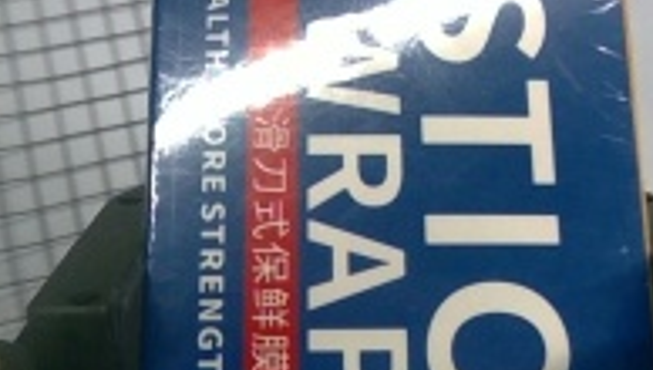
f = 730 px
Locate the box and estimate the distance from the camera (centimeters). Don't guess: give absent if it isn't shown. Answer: column 395, row 274, 6.4 cm
